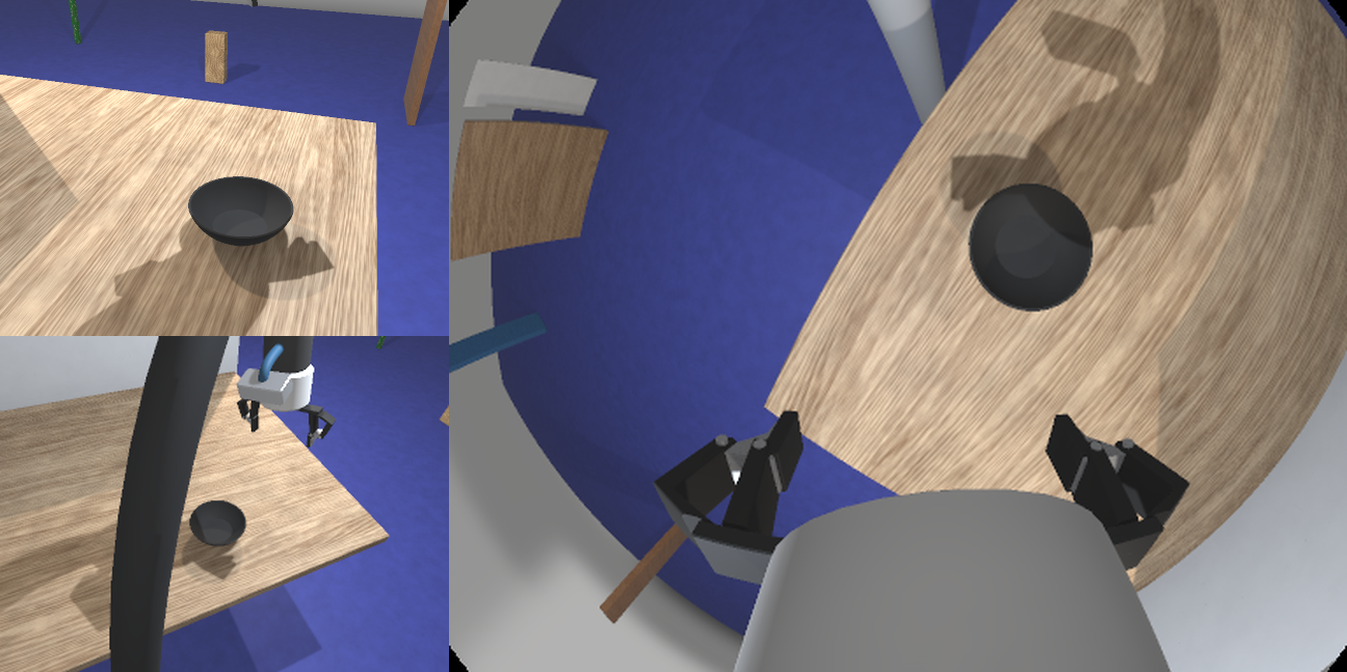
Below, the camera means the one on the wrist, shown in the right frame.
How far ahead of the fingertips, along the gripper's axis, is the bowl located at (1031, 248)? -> approximately 25.7 centimeters
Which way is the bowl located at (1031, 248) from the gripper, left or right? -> right
